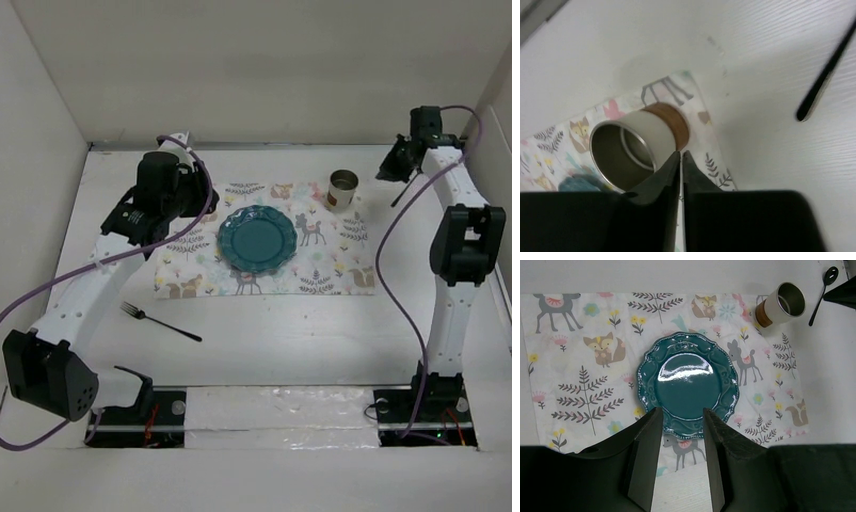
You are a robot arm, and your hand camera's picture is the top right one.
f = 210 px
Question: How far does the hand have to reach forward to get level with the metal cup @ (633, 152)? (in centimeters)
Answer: 4.4 centimeters

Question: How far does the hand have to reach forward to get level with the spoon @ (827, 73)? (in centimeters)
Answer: 6.0 centimeters

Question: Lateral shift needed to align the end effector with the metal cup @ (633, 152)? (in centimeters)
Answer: 5.6 centimeters to the left

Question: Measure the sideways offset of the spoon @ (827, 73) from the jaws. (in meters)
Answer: 0.119 meters to the right

